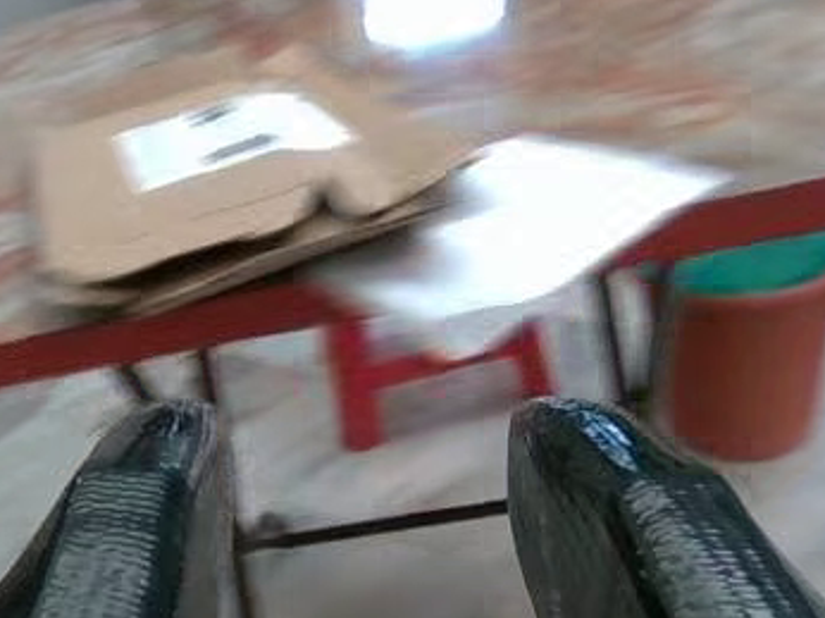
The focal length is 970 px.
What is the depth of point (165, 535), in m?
0.068
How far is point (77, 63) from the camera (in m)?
0.788
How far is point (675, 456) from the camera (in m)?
0.078
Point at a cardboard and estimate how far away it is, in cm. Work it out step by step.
Location: (253, 168)
Opposite edges: (38, 227), (396, 108)
Size in the image = sqrt((396 - 38)^2 + (227 - 108)^2) = 377 px
True size: about 16.6 cm
Depth = focal length * true size / size in the image = 970 * 16.6 / 377 = 42.7 cm
